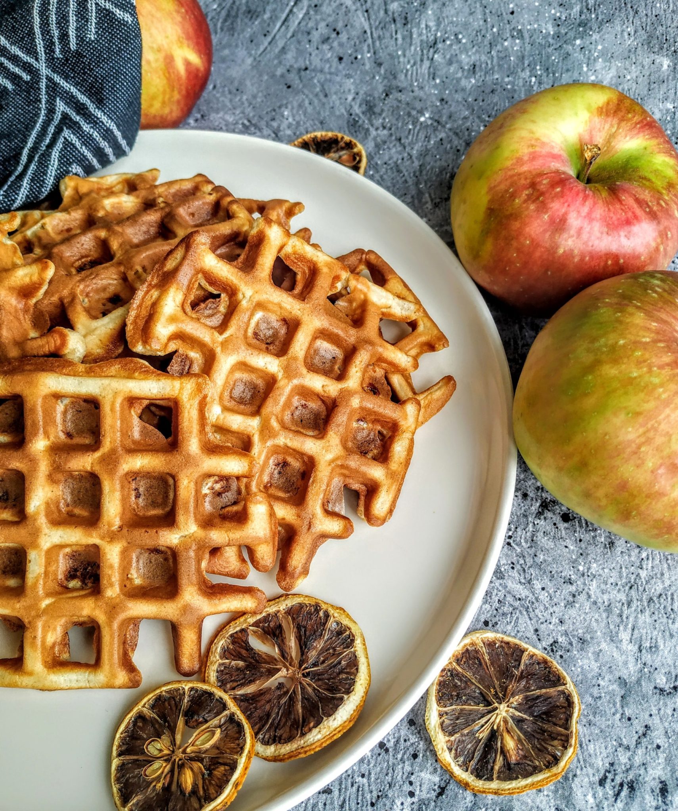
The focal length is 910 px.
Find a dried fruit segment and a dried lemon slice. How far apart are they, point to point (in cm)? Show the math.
Dried fruit segment: pixel (502, 715), depth: about 29.7 cm
Dried lemon slice: pixel (292, 674), depth: about 27.6 cm
Gap across the image: about 7.0 cm
Depth gap = 29.7 - 27.6 = 2.1 cm
Total distance = sqrt(gap across the image^2 + depth gap^2) = sqrt(7.0^2 + 2.1^2) = 7.3 cm
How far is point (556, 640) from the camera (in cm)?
31.3
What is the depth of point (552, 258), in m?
0.288
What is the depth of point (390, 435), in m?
0.284
